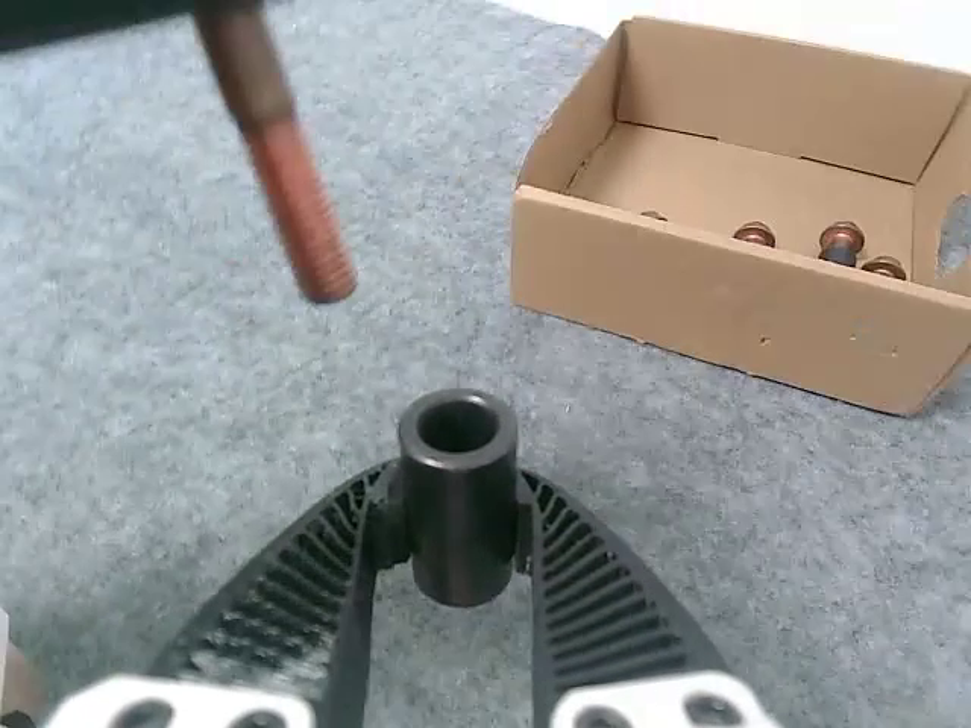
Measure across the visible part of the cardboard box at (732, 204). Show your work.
Real span ≈ 21.5 cm
Endpoints: (524, 163), (938, 245)
Span in pixels = √((938 − 524)² + (245 − 163)²) = 422 px
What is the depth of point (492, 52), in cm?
50.5
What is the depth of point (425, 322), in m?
0.329
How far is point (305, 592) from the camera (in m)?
0.093
